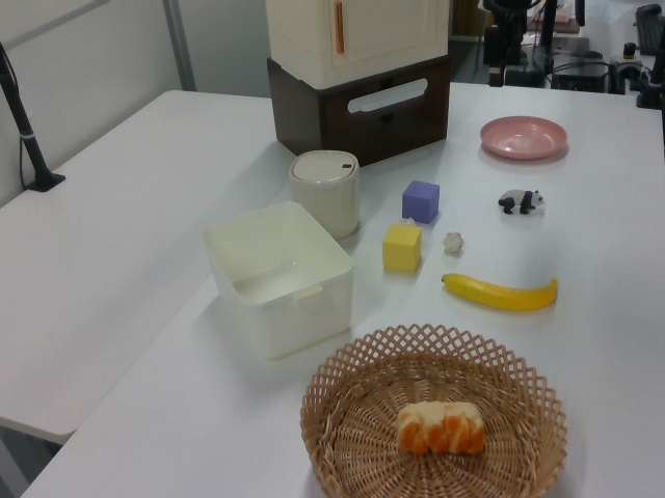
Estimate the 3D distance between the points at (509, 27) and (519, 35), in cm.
6.5
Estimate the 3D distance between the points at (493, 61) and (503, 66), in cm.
3.0
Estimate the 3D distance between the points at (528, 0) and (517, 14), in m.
0.053
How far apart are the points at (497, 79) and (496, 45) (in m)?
0.063
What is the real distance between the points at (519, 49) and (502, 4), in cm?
12.8
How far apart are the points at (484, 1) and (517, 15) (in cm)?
7.1
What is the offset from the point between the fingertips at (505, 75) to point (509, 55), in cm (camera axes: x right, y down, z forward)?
1.3, -4.0, 2.2
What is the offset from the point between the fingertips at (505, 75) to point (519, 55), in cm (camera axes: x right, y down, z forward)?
2.7, -3.7, 1.4
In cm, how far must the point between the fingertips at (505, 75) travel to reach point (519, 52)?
5.0
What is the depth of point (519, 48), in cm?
106.4
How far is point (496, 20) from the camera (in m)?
0.972
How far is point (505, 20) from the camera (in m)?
0.967
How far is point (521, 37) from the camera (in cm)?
105.0
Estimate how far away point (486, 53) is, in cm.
97.4
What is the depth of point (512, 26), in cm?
98.4
